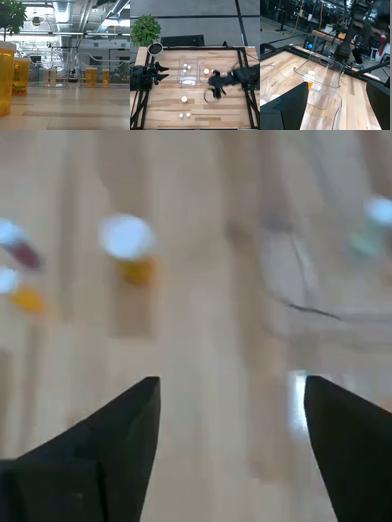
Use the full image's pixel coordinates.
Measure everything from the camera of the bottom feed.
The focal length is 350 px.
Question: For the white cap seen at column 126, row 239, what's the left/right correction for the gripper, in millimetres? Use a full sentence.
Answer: The left/right displacement of the white cap seen at column 126, row 239 relative to the tool tip is 71 mm left.

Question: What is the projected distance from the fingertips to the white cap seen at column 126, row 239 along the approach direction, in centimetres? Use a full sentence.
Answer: Measured along the approach axis, the fingertips are short of the white cap seen at column 126, row 239 by 24.0 cm.

